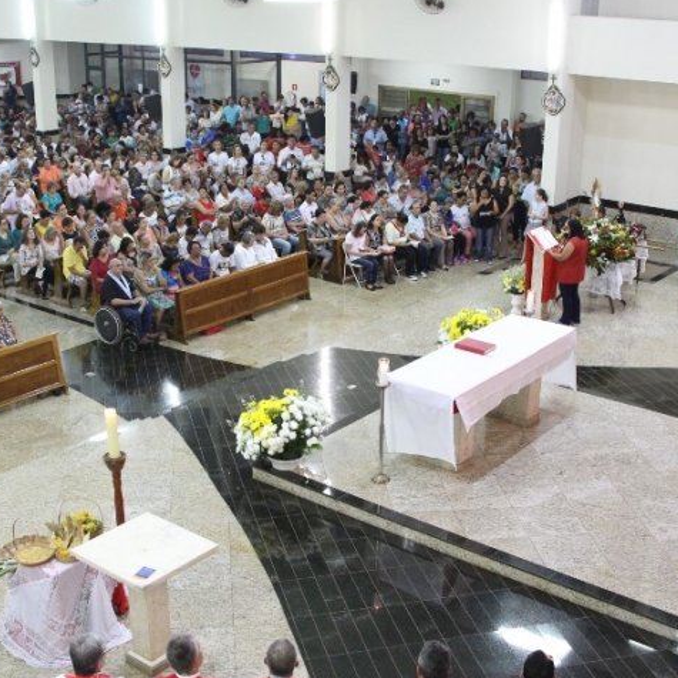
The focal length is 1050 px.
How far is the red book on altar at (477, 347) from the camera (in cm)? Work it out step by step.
Edge pixels: (457, 341), (492, 350)
Actual size: about 31.1 cm
Size in the image = sqrt((492 - 457)^2 + (350 - 341)^2) = 36 px
Distance from the camera = focal length * actual size / size in the image = 1050 * 31.1 / 36 = 907.1 cm
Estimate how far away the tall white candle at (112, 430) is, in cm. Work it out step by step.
Edge pixels: (110, 407), (114, 458)
Actual size: about 29.8 cm
Size in the image = sqrt((114 - 110)^2 + (458 - 407)^2) = 51 px
Distance from the camera = focal length * actual size / size in the image = 1050 * 29.8 / 51 = 613.5 cm
